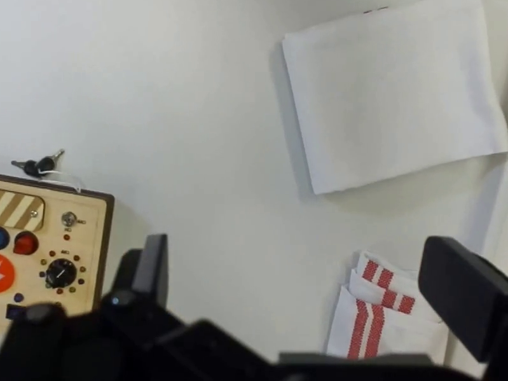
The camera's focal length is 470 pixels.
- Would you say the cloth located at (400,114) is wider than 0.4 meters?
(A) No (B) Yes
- A
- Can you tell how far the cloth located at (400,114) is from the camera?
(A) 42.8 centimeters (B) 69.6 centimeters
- A
